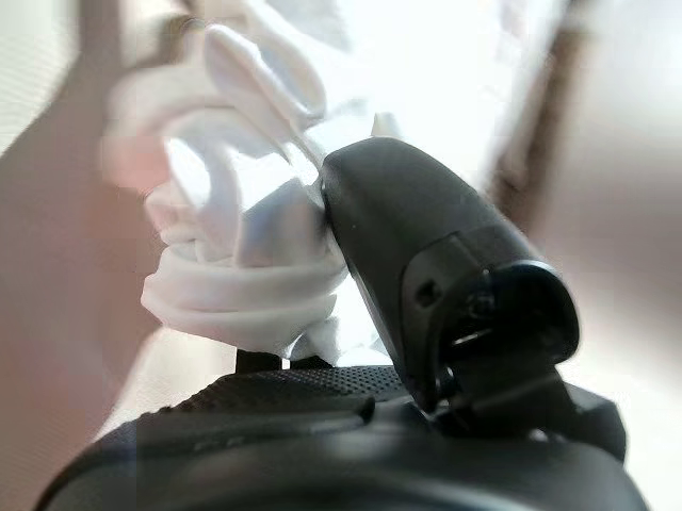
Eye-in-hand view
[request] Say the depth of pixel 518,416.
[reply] Close to 49 mm.
